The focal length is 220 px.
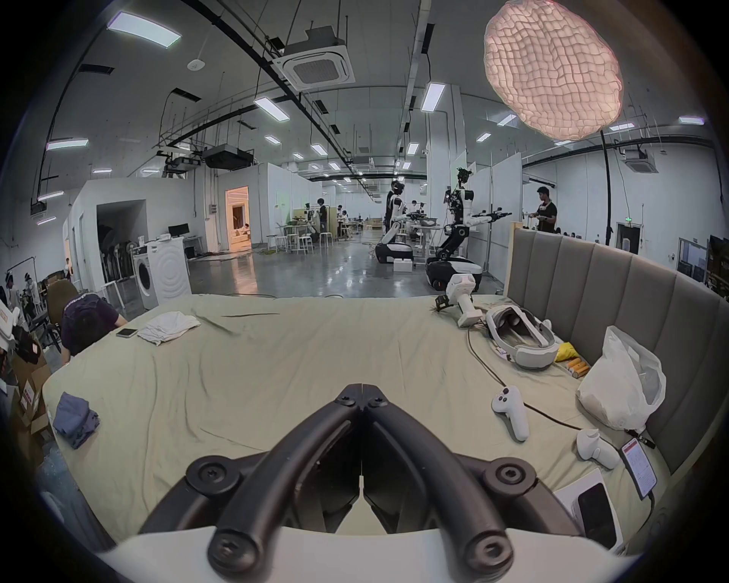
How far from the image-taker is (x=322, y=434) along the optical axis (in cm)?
6.4

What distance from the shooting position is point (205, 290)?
2.860m

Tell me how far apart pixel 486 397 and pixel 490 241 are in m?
3.310

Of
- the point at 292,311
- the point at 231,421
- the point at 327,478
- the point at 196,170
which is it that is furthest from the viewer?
the point at 196,170

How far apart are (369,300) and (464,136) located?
622.7 cm

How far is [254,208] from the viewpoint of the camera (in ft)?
20.387

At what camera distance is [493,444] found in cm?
28.0

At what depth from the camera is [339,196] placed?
6.505m

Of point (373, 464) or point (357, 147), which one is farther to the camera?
point (357, 147)

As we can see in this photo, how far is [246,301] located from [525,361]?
1.141 metres

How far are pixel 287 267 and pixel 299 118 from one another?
4778 mm

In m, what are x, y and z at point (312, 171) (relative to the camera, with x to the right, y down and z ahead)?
(-1.780, -4.071, 6.460)

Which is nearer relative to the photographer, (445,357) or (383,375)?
(383,375)

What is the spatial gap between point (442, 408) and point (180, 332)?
90.9cm

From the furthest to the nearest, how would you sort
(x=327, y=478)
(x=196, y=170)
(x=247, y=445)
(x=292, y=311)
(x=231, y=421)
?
1. (x=196, y=170)
2. (x=292, y=311)
3. (x=231, y=421)
4. (x=247, y=445)
5. (x=327, y=478)

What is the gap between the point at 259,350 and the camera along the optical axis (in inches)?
22.87

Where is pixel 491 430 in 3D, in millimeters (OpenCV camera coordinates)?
(243, 267, 310)

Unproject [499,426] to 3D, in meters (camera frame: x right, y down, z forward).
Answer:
(0.265, 0.265, 0.315)

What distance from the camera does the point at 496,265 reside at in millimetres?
2811

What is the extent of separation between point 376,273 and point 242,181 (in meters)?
6.043

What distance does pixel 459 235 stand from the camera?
7.946 feet

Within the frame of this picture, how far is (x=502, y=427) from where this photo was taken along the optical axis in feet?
1.019

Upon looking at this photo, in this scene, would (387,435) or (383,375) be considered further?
(383,375)
